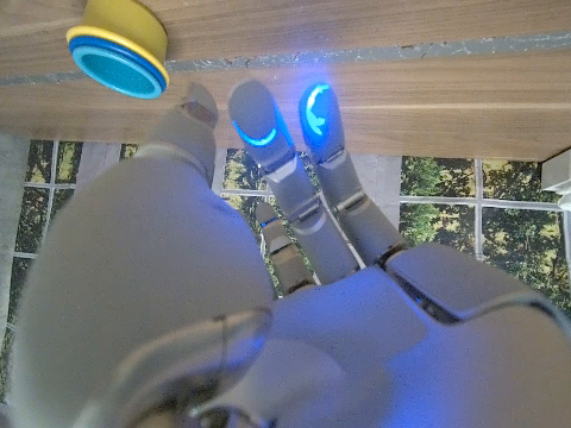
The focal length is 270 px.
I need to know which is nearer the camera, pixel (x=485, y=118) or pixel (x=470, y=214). pixel (x=485, y=118)
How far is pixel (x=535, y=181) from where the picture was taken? about 41.8cm
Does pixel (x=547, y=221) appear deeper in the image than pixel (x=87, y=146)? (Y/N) N
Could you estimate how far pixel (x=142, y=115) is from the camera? about 51.7cm
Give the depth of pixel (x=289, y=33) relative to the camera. about 25.9cm
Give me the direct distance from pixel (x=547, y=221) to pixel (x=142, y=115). about 71.6cm
